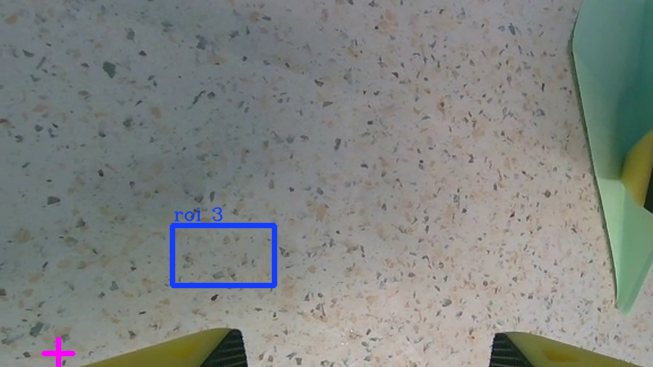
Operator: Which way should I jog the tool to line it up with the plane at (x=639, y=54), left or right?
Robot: Right
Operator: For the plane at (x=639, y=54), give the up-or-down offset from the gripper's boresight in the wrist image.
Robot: Up by 3.2 centimeters
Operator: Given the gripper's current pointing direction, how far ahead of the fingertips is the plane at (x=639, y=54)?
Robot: 17.1 centimeters
